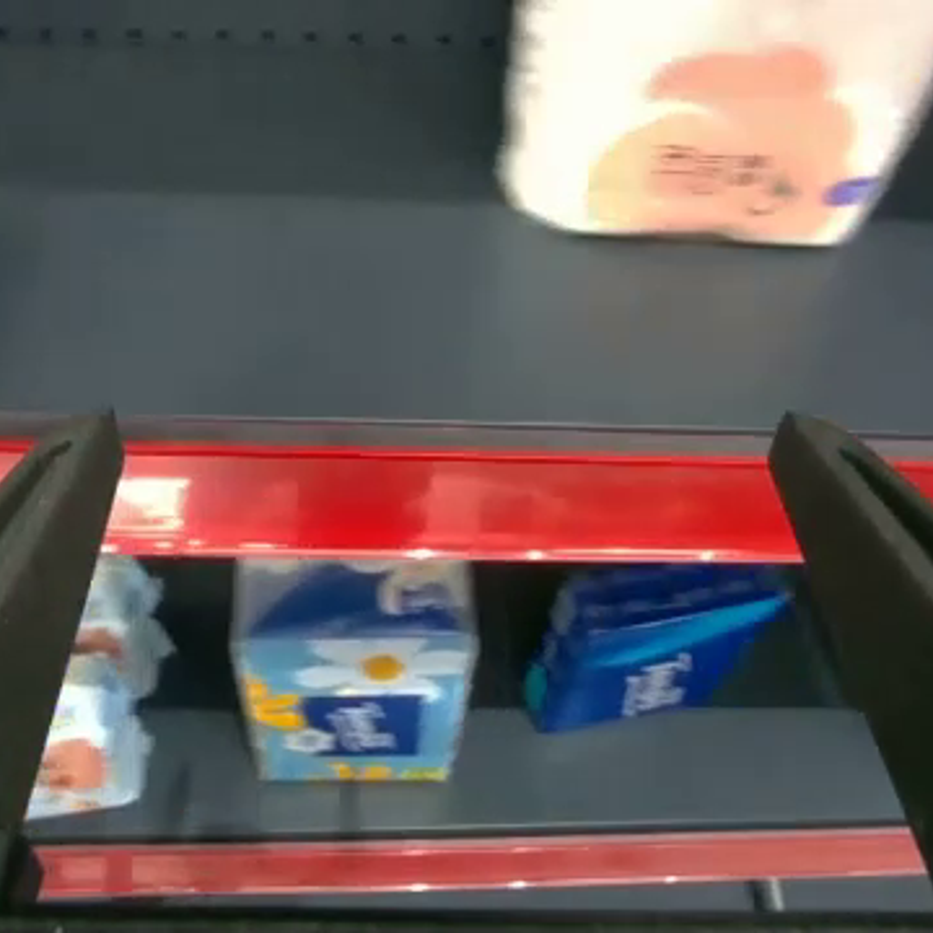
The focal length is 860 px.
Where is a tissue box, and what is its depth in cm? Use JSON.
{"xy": [356, 646], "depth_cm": 48.8}
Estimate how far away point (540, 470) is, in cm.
28.8
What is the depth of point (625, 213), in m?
0.36
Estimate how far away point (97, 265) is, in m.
0.34
